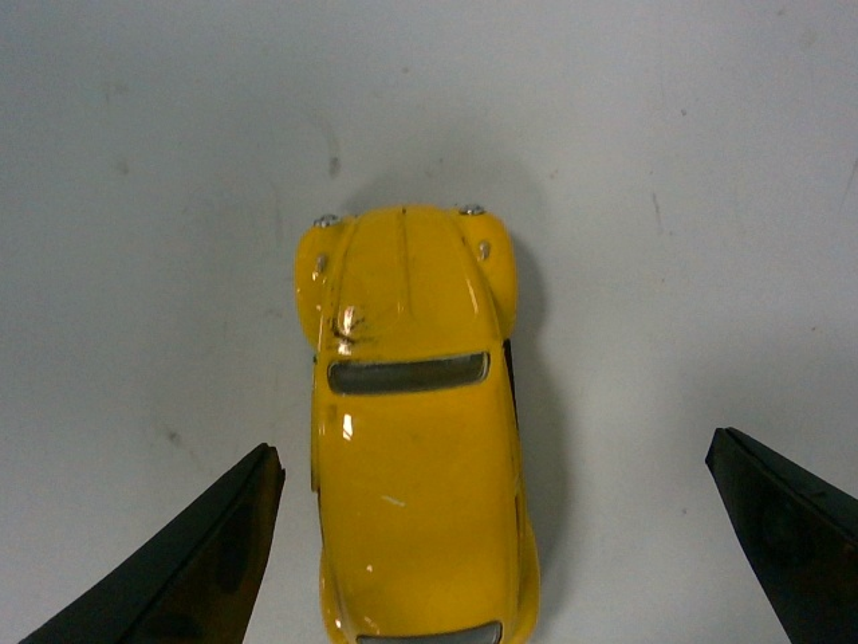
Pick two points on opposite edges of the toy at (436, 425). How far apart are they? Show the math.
True span ≈ 3.8 cm
Edge pixels: (311, 435), (515, 420)
Apparent span = √((515 − 311)² + (435 − 420)²) = 205 px
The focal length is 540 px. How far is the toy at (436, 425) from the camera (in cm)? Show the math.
Depth = focal length × true span / apparent span = 540 × 3.8 / 205 = 10.0 cm
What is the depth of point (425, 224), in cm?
10.5
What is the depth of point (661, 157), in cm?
13.2
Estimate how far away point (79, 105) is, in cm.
12.8
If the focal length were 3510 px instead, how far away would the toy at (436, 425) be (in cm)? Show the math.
Depth = focal length × true span / apparent span = 3510 × 3.8 / 205 = 65.1 cm
